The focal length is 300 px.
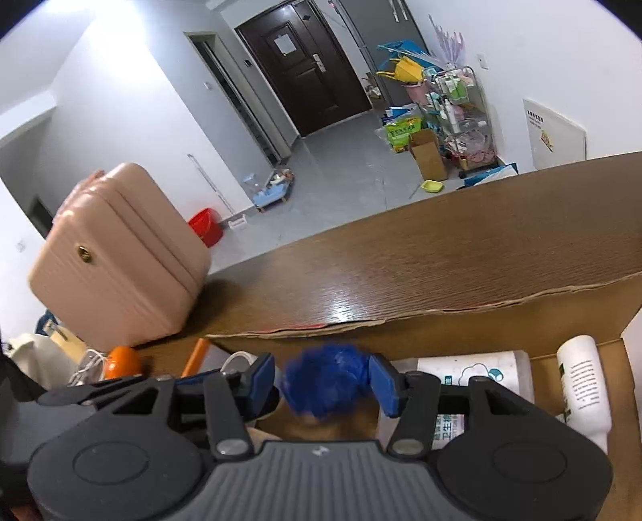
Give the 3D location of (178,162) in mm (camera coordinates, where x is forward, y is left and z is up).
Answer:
(2345, 1321, 1165)

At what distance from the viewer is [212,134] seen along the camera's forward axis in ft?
7.521

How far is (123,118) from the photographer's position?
6.465 ft

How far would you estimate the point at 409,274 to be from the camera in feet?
0.880

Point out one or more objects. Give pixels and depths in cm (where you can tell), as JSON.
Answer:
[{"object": "white cable", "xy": [236, 358]}, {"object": "white bottle", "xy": [582, 384]}, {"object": "printed white pack", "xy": [473, 372]}, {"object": "box", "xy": [441, 332], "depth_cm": 15.5}]

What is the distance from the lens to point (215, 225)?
2.735m

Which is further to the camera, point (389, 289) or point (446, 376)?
point (389, 289)

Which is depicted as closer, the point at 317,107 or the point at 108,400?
the point at 108,400

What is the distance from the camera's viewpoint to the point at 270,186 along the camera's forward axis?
2.785 meters

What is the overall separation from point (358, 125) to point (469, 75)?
8.139 feet

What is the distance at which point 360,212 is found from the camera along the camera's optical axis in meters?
1.930

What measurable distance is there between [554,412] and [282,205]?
269.2cm

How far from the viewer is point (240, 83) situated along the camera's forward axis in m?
3.016

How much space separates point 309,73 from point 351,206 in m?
2.941

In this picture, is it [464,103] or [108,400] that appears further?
[464,103]

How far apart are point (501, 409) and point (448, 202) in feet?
0.957

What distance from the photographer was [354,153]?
2.774 m

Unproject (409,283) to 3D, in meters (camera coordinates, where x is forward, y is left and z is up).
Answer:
(0.261, -0.078, 0.005)
